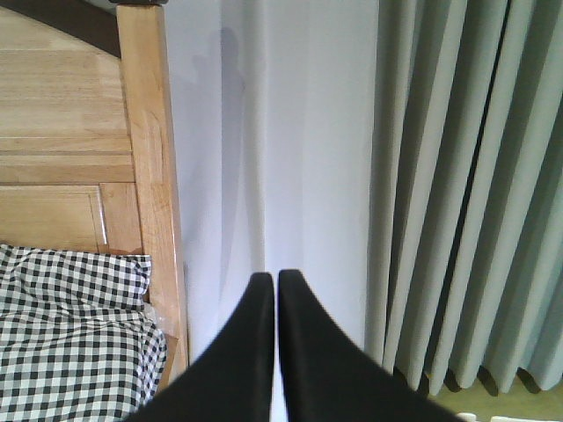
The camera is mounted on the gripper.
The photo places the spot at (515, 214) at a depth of 107.2 cm.
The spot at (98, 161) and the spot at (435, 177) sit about 74.7 cm from each other.
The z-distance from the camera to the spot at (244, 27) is 81.4 cm.
